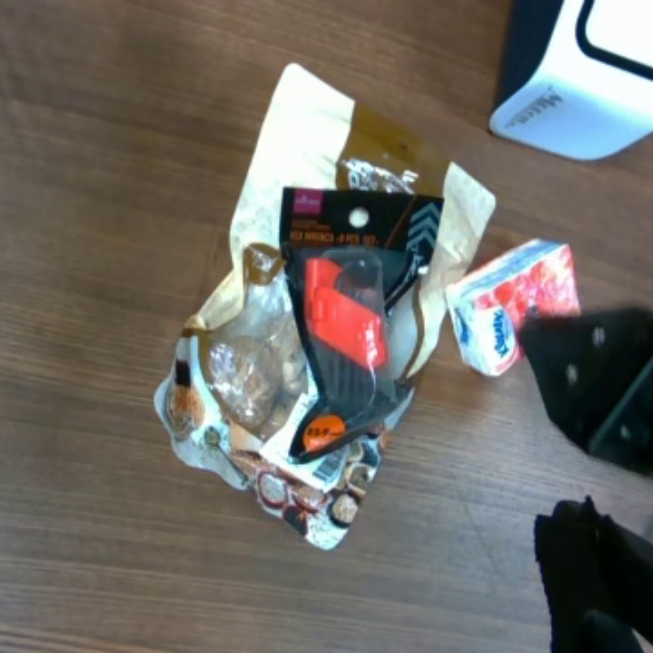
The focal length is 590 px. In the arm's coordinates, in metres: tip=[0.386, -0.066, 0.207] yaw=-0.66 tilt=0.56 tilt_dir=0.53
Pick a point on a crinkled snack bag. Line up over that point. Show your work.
Crinkled snack bag: pixel (260, 380)
Going straight down, the gripper lands at: (151, 417)
Gap right in the image ≈ 0.050 m
Gap up in the image ≈ 0.021 m
Image right, in the arm's axes = (cos(yaw), sin(yaw)) = (cos(-0.66), sin(-0.66)) = (0.790, -0.613)
Image up, in the arm's axes = (-sin(yaw), cos(yaw)) = (0.613, 0.790)
Move = gap right × image right + gap up × image up = 0.050 × (0.790, -0.613) + 0.021 × (0.613, 0.790) = (0.052, -0.014) m
Goal = tip + move = (0.386, -0.066) + (0.052, -0.014) = (0.438, -0.080) m
Length of the move = √(0.052² + (-0.014)²) = 0.054 m
Lined up before moving (within 0.02 m)? 0.054 ≥ 0.02, so no
